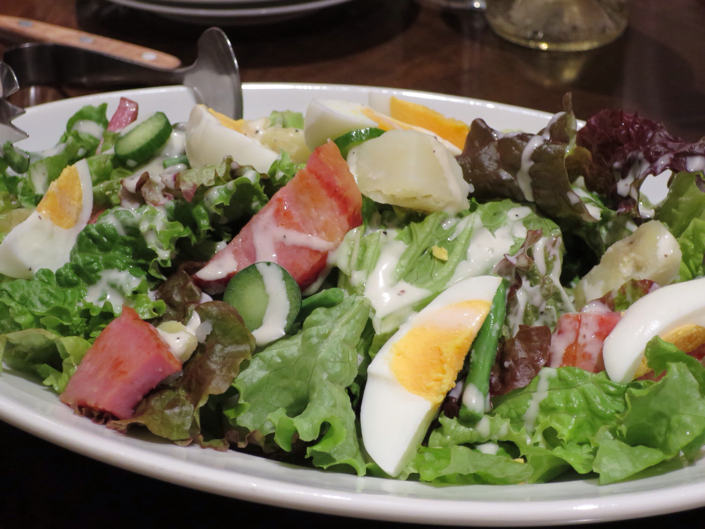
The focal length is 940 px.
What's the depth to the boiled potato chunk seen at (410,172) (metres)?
0.278 m
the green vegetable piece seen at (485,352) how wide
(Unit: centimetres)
0.7 cm
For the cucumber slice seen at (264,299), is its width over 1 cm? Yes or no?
Yes
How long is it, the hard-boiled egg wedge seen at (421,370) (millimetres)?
57 mm
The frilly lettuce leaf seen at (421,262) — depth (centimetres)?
28.2 cm
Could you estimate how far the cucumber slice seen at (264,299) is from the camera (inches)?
10.4 in
